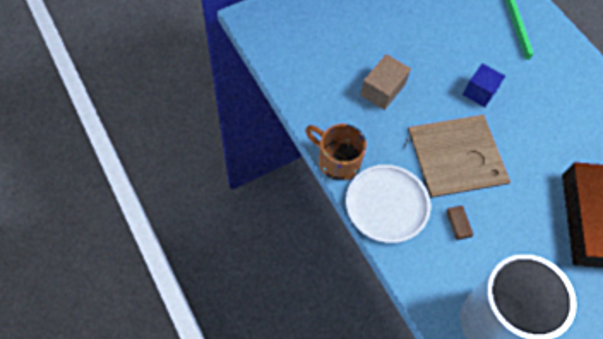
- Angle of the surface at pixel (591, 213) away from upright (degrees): 90 deg
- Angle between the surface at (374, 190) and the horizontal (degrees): 0 deg
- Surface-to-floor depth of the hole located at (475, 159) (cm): 0.5 cm
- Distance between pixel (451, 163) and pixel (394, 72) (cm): 18.3 cm
